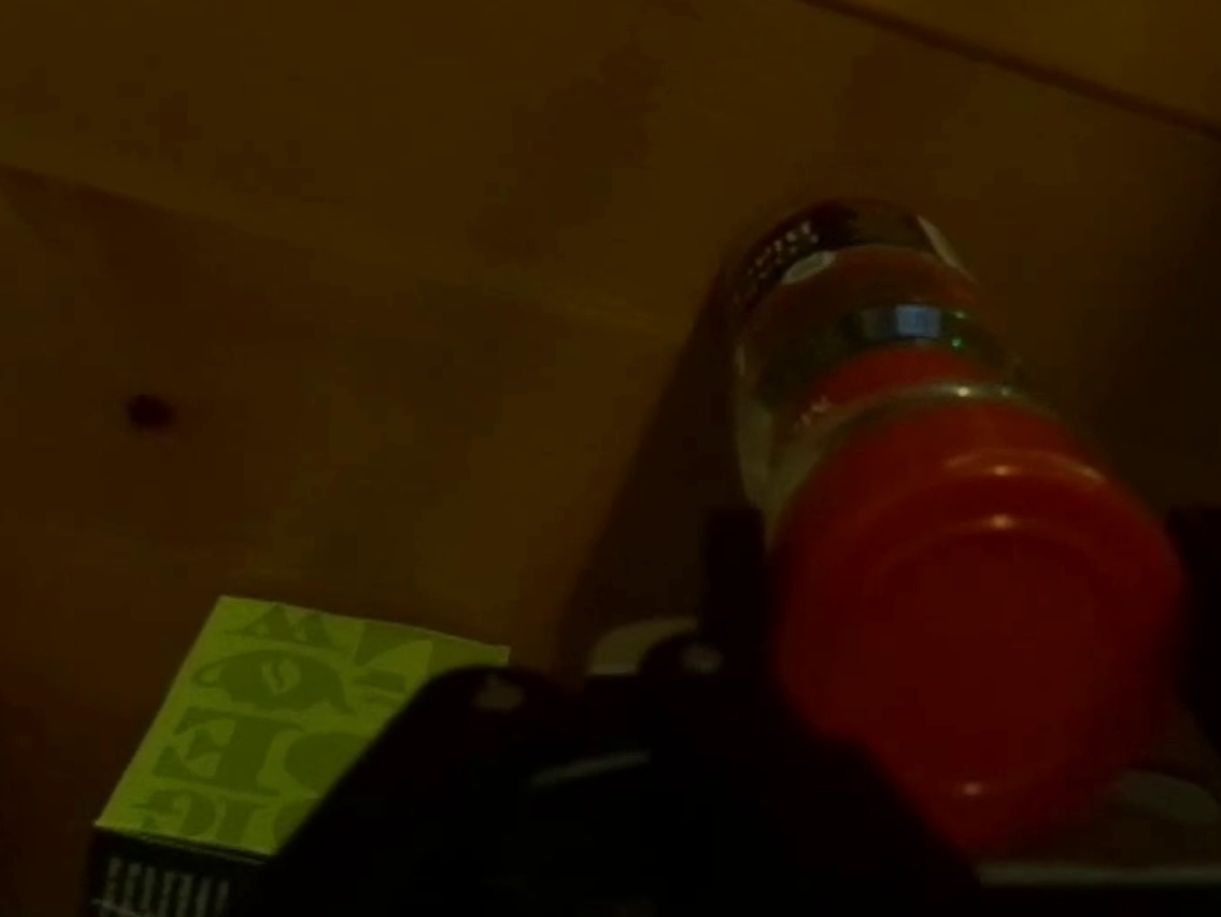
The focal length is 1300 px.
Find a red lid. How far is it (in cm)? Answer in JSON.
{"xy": [981, 574], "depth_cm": 14.8}
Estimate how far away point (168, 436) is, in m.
0.286
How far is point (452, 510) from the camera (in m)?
0.297
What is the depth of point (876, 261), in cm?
22.9
